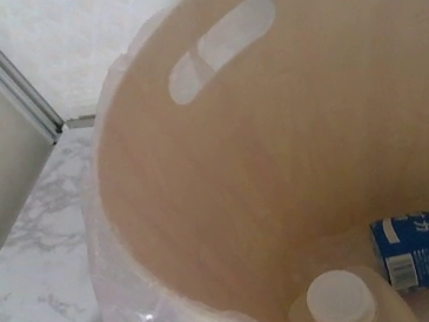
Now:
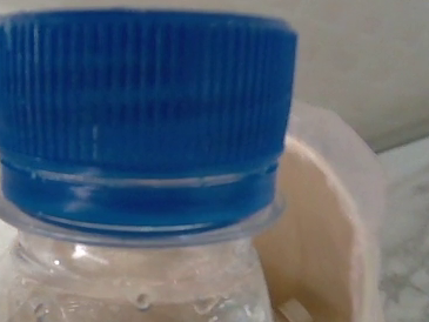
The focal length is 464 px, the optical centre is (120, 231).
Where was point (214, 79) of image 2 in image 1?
out of view
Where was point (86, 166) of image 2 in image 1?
out of view
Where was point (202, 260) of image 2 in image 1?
out of view
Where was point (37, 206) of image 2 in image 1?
out of view
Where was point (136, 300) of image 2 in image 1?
out of view
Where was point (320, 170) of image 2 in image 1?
out of view
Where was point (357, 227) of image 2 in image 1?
out of view
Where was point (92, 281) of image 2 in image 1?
out of view
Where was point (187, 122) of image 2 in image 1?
out of view
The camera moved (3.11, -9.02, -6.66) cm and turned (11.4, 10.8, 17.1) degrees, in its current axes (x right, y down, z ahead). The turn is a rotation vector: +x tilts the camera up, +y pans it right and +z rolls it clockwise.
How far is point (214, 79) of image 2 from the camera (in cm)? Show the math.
Same point in image 1: out of view, so can't triangulate
Estimated depth ≈ 12.2 cm
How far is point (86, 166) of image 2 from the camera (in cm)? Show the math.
Same point in image 1: out of view, so can't triangulate
Estimated depth ≈ 13.0 cm
